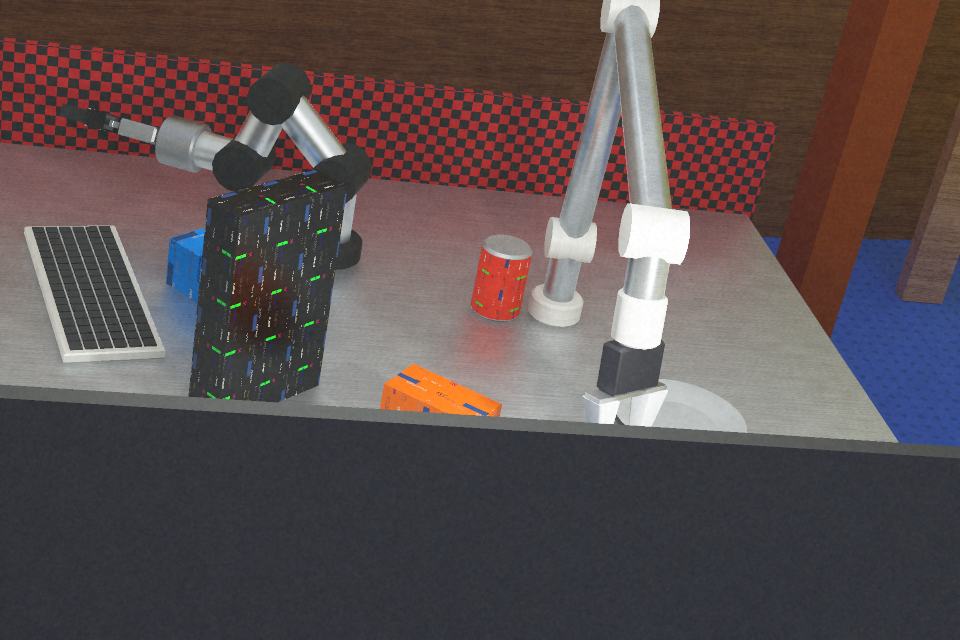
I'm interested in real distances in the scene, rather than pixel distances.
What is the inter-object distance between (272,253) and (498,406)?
1.106 feet

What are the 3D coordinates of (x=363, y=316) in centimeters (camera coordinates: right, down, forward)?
(-16.7, -0.5, 221.8)

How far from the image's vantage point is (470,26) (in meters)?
4.341

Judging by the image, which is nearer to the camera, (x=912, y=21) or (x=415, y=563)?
(x=415, y=563)

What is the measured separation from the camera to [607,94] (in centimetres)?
209.0

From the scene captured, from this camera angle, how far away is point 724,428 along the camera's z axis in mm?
2103

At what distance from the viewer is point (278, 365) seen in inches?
76.75

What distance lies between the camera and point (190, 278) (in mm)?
2163

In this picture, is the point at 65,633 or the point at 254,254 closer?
the point at 65,633

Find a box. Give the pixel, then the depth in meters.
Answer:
[266, 288], 1.864 meters

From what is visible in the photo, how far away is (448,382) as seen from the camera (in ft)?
6.402

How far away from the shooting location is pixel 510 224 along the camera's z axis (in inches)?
101.42

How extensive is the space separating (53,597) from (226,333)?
1.796 ft

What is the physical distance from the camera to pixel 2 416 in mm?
1253

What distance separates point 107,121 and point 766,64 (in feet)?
9.267

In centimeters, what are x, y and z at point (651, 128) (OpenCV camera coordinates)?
(20.1, -22.5, 181.7)

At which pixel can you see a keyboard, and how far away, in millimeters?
(92,294), 2106 millimeters

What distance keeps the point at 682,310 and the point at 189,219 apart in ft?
2.546

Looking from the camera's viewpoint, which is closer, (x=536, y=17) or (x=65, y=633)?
(x=65, y=633)
